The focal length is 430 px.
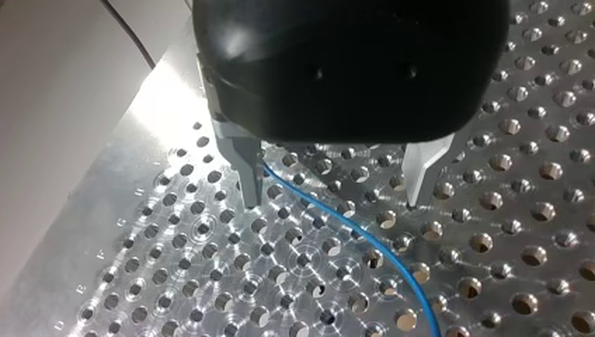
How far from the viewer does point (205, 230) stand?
0.223 m

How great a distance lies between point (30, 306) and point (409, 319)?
202 millimetres

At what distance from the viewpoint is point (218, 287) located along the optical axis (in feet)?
0.674

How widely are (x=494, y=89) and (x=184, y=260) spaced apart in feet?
0.582

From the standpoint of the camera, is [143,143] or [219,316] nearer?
[219,316]

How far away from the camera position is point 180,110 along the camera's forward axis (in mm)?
275

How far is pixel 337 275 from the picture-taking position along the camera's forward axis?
19.0 cm

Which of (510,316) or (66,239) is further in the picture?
(66,239)

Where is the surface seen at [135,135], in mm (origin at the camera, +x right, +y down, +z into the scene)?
(-108, -30, 276)

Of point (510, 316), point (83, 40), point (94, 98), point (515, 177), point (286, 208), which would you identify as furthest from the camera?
point (83, 40)

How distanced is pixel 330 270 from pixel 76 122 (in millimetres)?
1395

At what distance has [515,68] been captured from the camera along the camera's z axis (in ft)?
0.700

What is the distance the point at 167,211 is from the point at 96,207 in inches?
2.02

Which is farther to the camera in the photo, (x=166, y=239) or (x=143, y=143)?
(x=143, y=143)

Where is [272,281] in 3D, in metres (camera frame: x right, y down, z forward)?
(-0.014, 0.046, 0.198)

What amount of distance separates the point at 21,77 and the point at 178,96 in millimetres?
1650

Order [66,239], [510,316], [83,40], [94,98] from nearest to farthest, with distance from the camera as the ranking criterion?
[510,316] < [66,239] < [94,98] < [83,40]

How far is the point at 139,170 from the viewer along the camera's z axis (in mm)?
259

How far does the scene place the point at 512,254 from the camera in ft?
0.564

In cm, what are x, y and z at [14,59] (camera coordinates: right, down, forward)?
(-112.5, -47.8, 166.7)

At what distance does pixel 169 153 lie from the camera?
0.259 m

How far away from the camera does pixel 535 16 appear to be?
0.740 feet

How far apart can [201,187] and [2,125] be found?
158.0 cm
